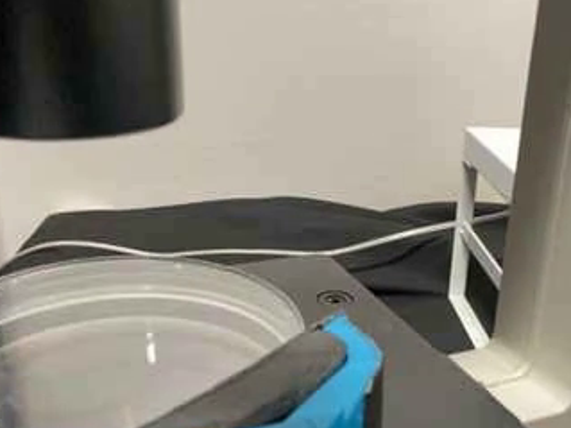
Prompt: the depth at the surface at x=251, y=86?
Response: The depth is 901 millimeters.

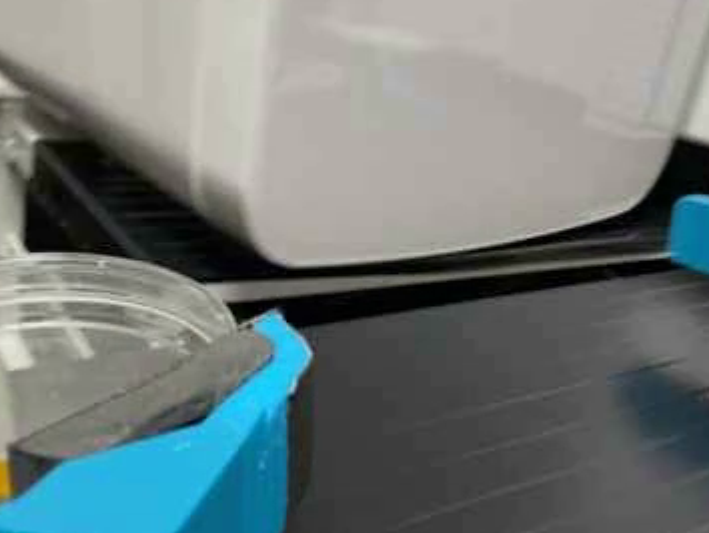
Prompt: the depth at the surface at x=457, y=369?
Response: The depth is 301 millimeters.

